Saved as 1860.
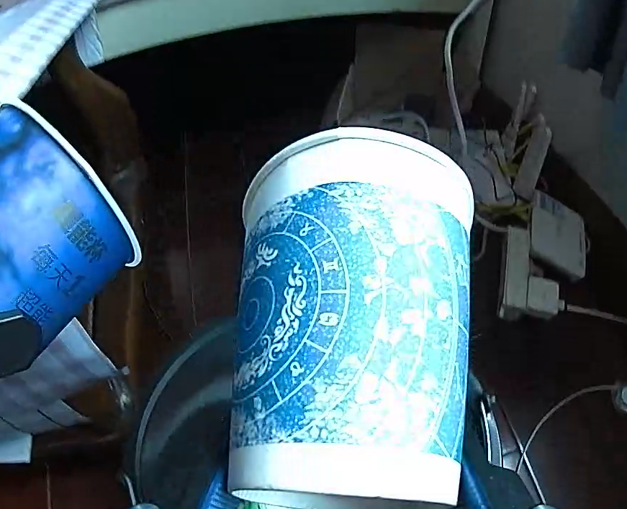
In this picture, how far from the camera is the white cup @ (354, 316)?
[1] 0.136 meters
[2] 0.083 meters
2
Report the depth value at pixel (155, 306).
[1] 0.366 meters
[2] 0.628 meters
2
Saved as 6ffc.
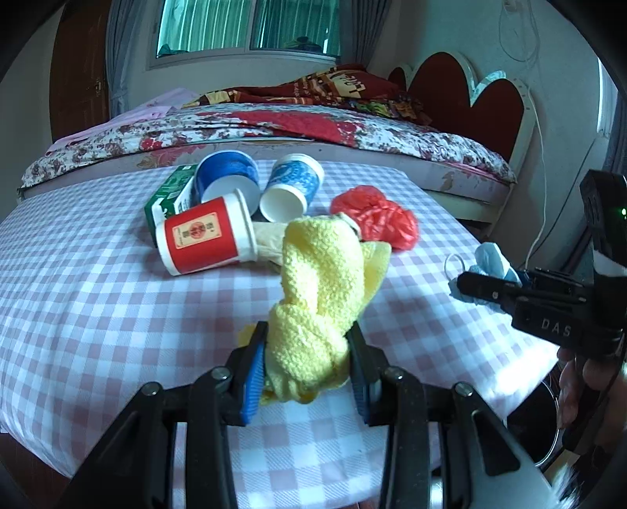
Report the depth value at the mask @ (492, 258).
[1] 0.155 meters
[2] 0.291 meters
1
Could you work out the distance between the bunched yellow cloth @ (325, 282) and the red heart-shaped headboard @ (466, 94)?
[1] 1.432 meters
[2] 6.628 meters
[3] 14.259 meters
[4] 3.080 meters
1
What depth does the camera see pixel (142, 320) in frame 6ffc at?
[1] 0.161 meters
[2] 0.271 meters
1
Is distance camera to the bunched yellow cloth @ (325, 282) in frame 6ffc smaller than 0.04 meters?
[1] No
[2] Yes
1
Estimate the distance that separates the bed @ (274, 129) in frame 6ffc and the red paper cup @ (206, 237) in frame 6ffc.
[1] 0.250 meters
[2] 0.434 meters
2
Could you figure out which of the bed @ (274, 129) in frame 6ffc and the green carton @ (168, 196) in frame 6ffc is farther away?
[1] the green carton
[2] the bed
2
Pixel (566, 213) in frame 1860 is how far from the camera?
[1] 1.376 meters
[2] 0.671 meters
2
